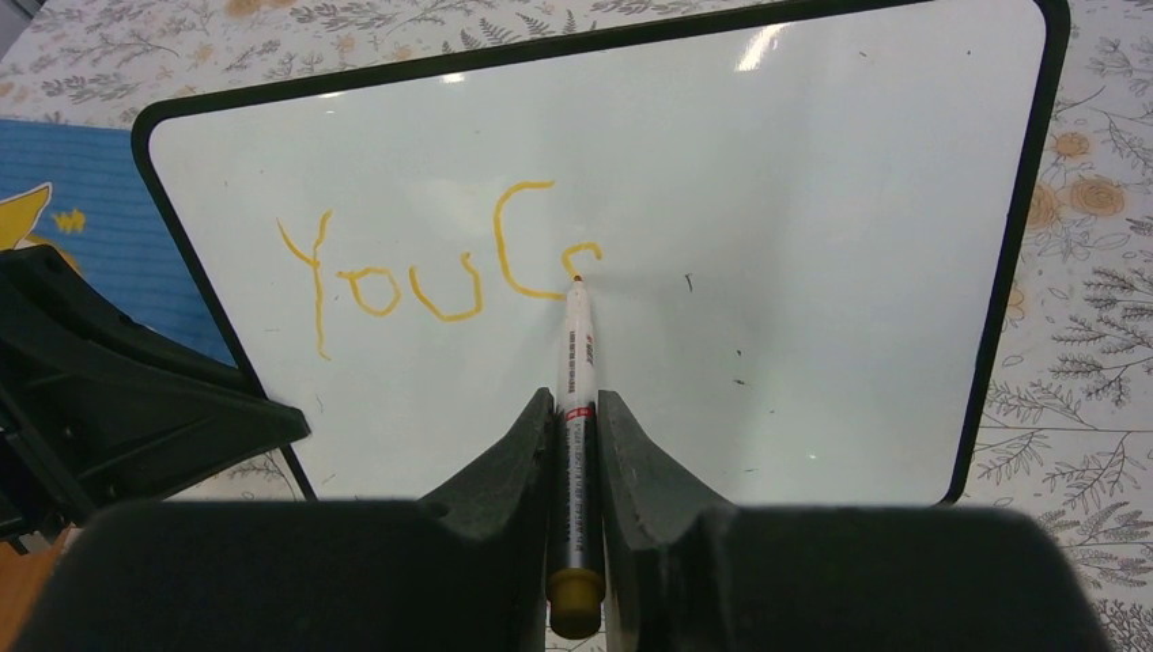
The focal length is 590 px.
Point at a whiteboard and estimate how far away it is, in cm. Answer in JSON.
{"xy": [774, 162], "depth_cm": 19.3}
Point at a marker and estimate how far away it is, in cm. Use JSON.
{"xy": [574, 591], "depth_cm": 9.0}
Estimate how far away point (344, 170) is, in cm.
20.4
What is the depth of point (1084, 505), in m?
0.28
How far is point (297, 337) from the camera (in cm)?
23.9
